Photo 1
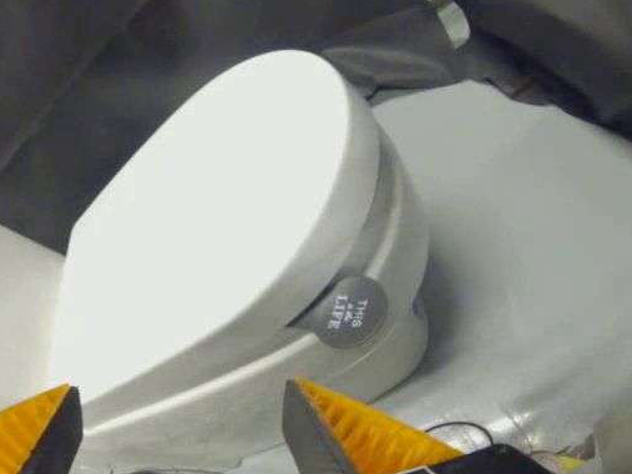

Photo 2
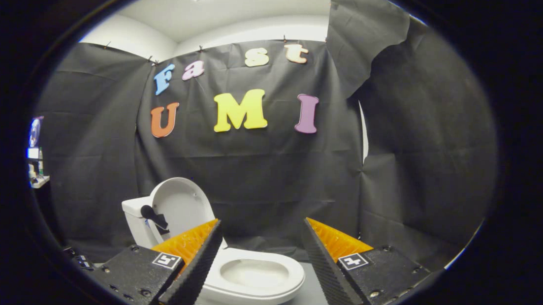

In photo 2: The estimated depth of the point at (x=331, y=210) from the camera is 99 cm.
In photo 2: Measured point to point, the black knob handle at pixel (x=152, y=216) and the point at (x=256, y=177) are 79 cm apart.
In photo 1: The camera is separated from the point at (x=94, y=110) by 84 cm.
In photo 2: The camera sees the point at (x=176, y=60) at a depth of 114 cm.
